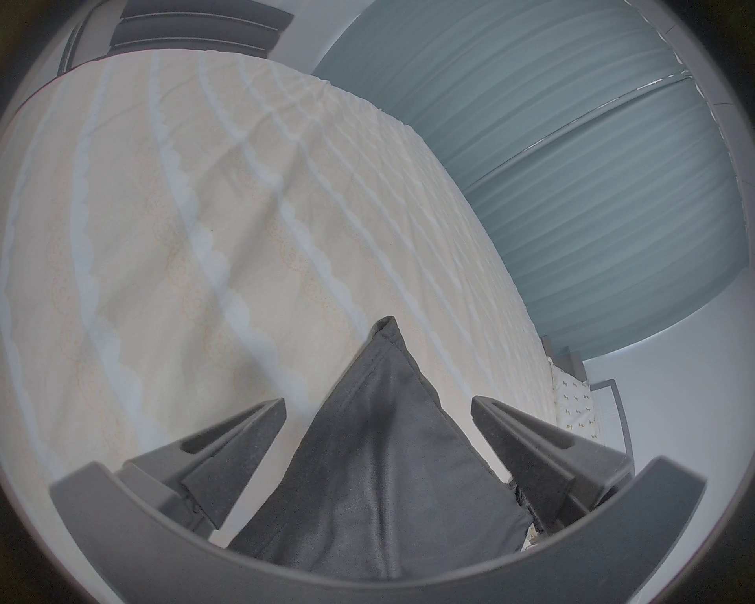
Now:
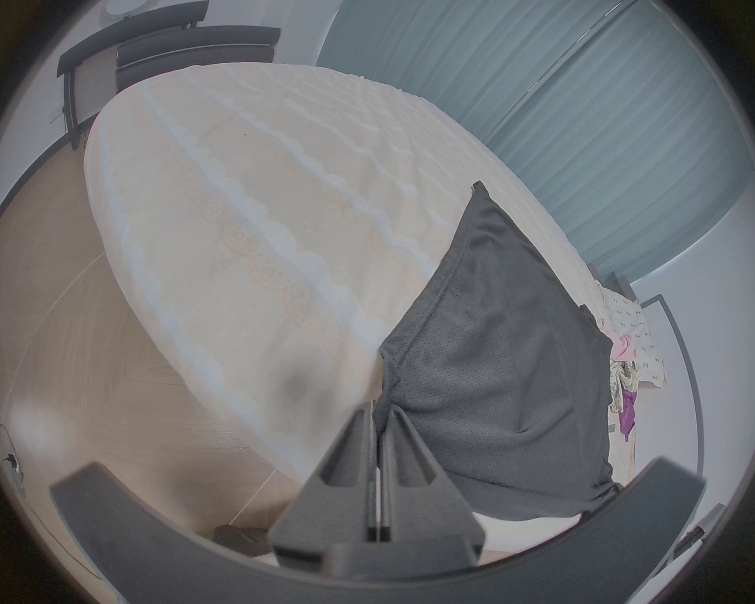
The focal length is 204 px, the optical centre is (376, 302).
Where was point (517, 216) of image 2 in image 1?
[466, 335]
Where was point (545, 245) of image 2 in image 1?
[497, 364]
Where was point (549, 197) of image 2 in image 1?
[519, 263]
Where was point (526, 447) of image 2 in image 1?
out of view
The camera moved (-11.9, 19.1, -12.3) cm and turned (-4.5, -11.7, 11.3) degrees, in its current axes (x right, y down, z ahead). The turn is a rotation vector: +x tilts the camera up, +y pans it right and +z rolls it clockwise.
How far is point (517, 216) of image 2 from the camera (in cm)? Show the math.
In image 1: (466, 335)
Lens distortion: too large to triangulate
Estimated depth: about 38.9 cm
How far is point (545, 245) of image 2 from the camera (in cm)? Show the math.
In image 1: (497, 364)
Lens distortion: too large to triangulate
Estimated depth: about 43.4 cm
